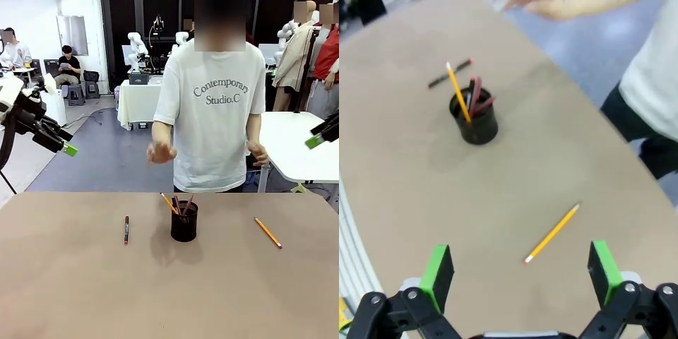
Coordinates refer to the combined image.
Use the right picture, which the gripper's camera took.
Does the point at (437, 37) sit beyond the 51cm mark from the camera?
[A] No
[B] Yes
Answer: [B]
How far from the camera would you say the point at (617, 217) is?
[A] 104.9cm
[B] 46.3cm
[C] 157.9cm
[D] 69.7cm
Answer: [B]
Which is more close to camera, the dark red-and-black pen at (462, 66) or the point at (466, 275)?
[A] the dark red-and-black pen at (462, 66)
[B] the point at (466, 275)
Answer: [B]
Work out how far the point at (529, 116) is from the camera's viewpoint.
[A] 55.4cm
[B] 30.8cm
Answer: [A]
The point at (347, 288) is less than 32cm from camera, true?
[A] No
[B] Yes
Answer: [A]
